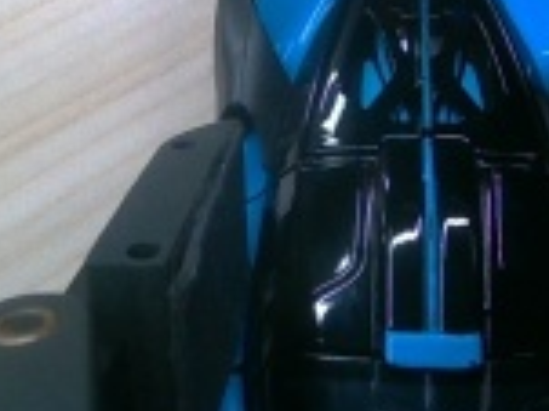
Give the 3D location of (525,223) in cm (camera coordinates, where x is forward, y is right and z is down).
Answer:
(9.0, 2.9, 0.2)

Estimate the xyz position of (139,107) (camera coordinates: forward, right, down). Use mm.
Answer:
(151, -25, -19)

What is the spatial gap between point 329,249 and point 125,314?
0.090 feet

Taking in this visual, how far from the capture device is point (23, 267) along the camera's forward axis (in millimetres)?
139

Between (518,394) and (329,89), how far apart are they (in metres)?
0.04

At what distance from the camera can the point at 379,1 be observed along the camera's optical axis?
0.340 feet

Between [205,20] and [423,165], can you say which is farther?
[205,20]

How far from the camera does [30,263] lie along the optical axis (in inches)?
5.47

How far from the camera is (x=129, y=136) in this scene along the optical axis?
0.15 m

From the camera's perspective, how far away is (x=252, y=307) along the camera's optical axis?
0.304 ft

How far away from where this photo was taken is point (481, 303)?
8.6 centimetres

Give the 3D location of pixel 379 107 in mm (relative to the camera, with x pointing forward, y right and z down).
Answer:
(96, 13, -12)

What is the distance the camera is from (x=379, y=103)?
0.317 ft

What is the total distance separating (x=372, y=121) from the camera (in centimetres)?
9.6

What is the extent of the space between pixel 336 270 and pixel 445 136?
2.0 cm

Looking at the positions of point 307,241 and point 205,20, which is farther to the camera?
point 205,20

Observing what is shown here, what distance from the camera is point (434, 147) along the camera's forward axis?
9.1 centimetres

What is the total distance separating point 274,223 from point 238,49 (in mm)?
28

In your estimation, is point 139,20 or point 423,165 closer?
point 423,165

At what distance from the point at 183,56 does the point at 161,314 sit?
0.09 meters

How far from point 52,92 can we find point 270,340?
0.276ft
